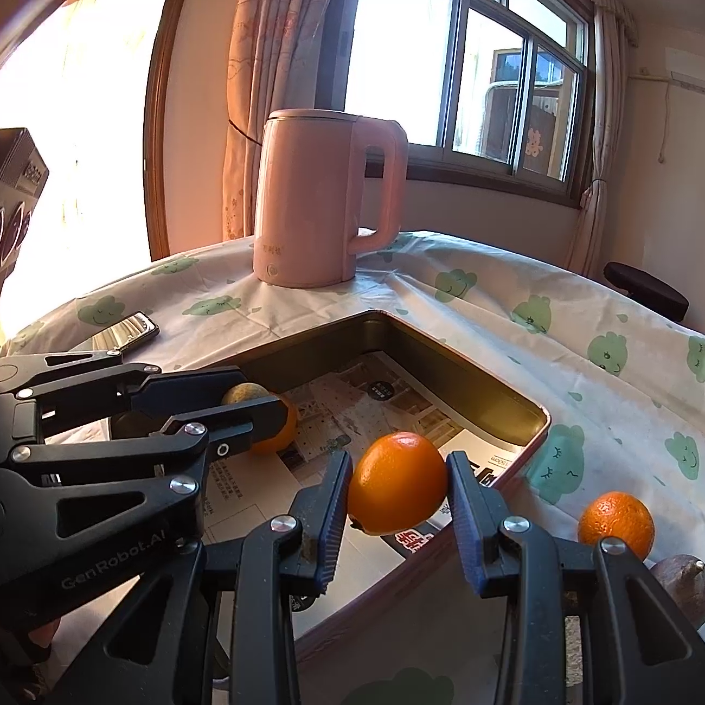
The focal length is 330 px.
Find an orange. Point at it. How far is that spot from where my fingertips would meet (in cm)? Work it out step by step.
Where the fingertips would meet: at (398, 465), depth ≈ 12.9 cm
Orange: at (399, 478), depth ≈ 10.3 cm
Ahead = object depth - fingertip depth = 10.3 - 12.9 = -2.6 cm
Right of the fingertips ≈ 0.0 cm
Down from the fingertips ≈ -0.3 cm
Distance = √(ahead² + right² + down²) = √((-2.6)² + 0.0² + (-0.3)²) = 2.6 cm
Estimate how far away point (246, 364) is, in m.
0.186
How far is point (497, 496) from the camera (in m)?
0.091
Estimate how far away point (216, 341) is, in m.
0.268
